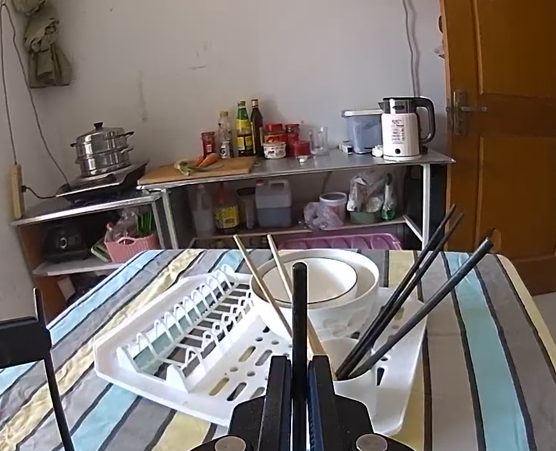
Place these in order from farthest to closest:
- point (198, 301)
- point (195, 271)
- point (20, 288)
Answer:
point (20, 288), point (195, 271), point (198, 301)

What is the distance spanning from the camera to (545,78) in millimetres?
1335

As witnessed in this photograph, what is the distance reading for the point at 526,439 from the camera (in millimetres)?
269

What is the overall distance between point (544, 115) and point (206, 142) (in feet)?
5.085

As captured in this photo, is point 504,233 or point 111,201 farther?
point 504,233

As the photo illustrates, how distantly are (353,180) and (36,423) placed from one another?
151.8 centimetres

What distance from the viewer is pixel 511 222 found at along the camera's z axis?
5.136 ft

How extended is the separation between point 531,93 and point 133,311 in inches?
66.32

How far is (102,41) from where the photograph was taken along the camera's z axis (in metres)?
1.690

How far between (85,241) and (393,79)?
1.606m

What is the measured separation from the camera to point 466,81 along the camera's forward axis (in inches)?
53.92

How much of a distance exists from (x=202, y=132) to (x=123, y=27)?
70.6 cm

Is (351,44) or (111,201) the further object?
(351,44)

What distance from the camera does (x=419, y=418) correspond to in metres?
0.327

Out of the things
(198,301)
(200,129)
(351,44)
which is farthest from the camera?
(200,129)

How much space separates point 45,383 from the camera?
1.396 feet

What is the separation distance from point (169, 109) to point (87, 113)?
1.481 feet

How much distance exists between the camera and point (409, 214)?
5.750ft

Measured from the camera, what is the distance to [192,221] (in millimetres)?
1808

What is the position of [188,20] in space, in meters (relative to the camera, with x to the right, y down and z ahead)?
(-0.433, -0.996, 1.669)

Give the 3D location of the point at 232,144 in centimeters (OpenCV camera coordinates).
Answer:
(-21.5, -38.2, 181.5)

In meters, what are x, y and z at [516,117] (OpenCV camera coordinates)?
(0.997, -0.490, 1.404)

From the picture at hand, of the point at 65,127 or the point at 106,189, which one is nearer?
the point at 106,189
